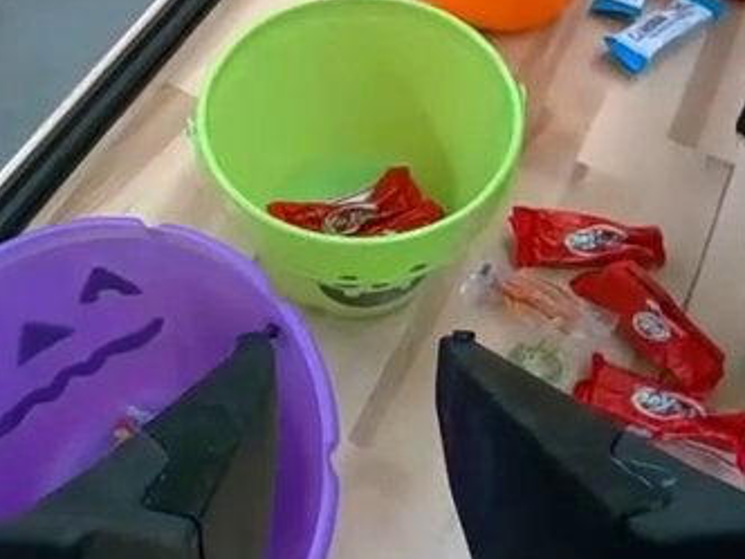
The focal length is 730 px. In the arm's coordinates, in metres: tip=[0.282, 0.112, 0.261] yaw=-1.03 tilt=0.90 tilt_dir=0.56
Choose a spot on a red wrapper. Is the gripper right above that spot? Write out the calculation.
Red wrapper: pixel (618, 288)
Going straight down, the gripper lands at: (339, 531)
Gap right in the picture ≈ 0.159 m
Gap up in the picture ≈ 0.142 m
Picture right, in the arm's axes = (cos(yaw), sin(yaw)) = (cos(-1.03), sin(-1.03)) = (0.515, -0.857)
Picture up, in the arm's axes = (-sin(yaw), cos(yaw)) = (0.857, 0.515)
Move = gap right * picture right + gap up * picture up = 0.159 * (0.515, -0.857) + 0.142 * (0.857, 0.515) = (0.204, -0.063) m
Target = tip + move = (0.282, 0.112) + (0.204, -0.063) = (0.486, 0.049) m
Distance to move = sqrt(0.204^2 + (-0.063)^2) = 0.214 m
Lined up (within 0.02 m)? 0.214 >= 0.02, so no
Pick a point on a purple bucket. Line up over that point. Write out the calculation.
Purple bucket: pixel (131, 290)
Going straight down, the gripper lands at: (339, 531)
Gap right in the picture ≈ -0.087 m
Gap up in the picture ≈ 0.108 m
Picture right, in the arm's axes = (cos(yaw), sin(yaw)) = (cos(-1.03), sin(-1.03)) = (0.515, -0.857)
Picture up, in the arm's axes = (-sin(yaw), cos(yaw)) = (0.857, 0.515)
Move = gap right * picture right + gap up * picture up = -0.087 * (0.515, -0.857) + 0.108 * (0.857, 0.515) = (0.048, 0.130) m
Target = tip + move = (0.282, 0.112) + (0.048, 0.130) = (0.330, 0.242) m
Distance to move = sqrt(0.048^2 + 0.130^2) = 0.139 m
Lined up before moving (within 0.02 m)? 0.139 >= 0.02, so no
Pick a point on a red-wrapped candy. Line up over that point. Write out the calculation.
Red-wrapped candy: pixel (654, 409)
Going straight down, the gripper lands at: (339, 531)
Gap right in the picture ≈ 0.162 m
Gap up in the picture ≈ 0.075 m
Picture right, in the arm's axes = (cos(yaw), sin(yaw)) = (cos(-1.03), sin(-1.03)) = (0.515, -0.857)
Picture up, in the arm's axes = (-sin(yaw), cos(yaw)) = (0.857, 0.515)
Move = gap right * picture right + gap up * picture up = 0.162 * (0.515, -0.857) + 0.075 * (0.857, 0.515) = (0.148, -0.100) m
Target = tip + move = (0.282, 0.112) + (0.148, -0.100) = (0.430, 0.012) m
Distance to move = sqrt(0.148^2 + (-0.100)^2) = 0.179 m
Lined up before moving (within 0.02 m)? 0.179 >= 0.02, so no
